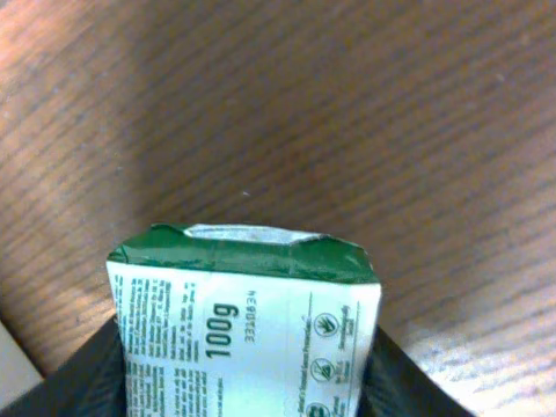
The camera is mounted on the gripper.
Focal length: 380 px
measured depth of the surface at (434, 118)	88 mm
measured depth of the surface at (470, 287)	96 mm
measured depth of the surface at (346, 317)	73 mm
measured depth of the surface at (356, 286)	73 mm
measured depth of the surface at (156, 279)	73 mm
